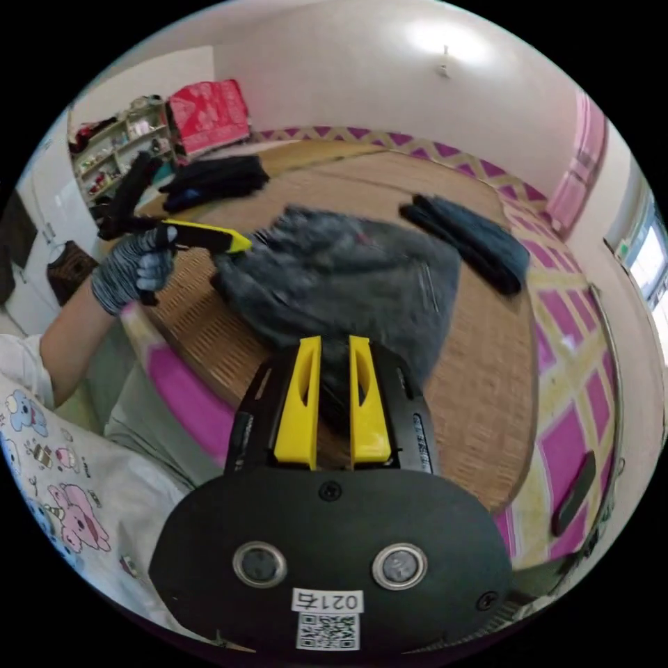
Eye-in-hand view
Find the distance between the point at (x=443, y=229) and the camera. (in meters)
0.426 meters.
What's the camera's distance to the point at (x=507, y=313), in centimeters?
31.8 centimeters.
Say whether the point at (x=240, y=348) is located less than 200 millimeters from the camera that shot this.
No.
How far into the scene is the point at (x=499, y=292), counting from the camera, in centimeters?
34.8 centimeters.
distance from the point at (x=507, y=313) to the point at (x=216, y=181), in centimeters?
98.0 centimeters.
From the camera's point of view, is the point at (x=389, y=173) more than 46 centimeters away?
Yes.
